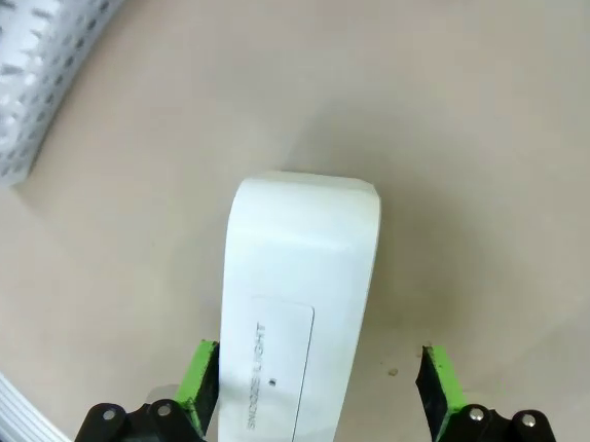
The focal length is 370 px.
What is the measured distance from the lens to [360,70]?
166mm

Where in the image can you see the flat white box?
(298,291)

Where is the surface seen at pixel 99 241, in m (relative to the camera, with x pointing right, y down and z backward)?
(-0.116, 0.011, -0.200)

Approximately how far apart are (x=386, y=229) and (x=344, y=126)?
2.14 inches

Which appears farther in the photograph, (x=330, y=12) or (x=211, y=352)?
(x=330, y=12)

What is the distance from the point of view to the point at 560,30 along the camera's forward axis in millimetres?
146

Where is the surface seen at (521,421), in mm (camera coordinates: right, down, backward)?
(63, 55, -79)

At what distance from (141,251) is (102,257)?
0.097 feet

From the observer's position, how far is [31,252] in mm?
209

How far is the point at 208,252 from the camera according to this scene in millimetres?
193

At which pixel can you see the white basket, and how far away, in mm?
(21,76), 136 mm

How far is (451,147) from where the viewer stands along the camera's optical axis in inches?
6.62

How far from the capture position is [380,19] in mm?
159

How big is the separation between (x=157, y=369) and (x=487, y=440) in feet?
0.654

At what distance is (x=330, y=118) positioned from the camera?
17.2 centimetres

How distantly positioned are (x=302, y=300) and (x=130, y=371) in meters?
0.170

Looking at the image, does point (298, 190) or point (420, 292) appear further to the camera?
point (420, 292)

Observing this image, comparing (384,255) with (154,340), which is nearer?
(384,255)

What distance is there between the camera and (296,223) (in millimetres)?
116
